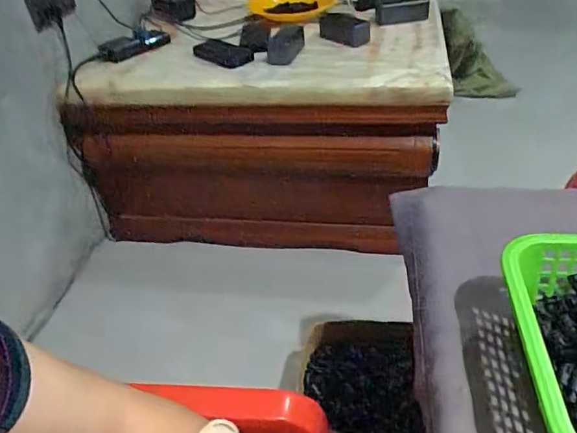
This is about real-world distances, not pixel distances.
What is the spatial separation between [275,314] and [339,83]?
0.54 metres

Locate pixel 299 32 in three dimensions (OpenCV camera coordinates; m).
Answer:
(0.028, -0.451, 1.223)

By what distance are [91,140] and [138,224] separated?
267 millimetres

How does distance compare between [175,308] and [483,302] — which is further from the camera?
[175,308]

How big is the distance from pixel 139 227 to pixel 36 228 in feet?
0.92

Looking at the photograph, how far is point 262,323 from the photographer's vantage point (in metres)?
1.18

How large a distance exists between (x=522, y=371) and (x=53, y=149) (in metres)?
1.16

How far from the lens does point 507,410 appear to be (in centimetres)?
40.0

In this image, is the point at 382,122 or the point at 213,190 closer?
the point at 382,122

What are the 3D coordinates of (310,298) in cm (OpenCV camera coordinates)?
(5.2, 19.7, 120.1)

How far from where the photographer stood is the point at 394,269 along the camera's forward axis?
1.26m

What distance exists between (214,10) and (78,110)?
492mm

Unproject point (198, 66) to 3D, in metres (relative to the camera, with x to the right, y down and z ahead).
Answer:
(-0.209, -0.349, 1.165)

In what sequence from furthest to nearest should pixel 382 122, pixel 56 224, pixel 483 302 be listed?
pixel 56 224
pixel 382 122
pixel 483 302

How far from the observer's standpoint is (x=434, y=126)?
106.3cm

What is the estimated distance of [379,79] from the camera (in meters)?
1.03

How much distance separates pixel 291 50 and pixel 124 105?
418 mm

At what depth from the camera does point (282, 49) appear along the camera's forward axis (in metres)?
1.19

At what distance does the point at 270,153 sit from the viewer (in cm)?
115.0

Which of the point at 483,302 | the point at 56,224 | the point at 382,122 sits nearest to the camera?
the point at 483,302

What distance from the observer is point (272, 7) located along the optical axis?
4.272ft

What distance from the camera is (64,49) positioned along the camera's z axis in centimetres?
124.4

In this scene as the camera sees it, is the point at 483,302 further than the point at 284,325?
No
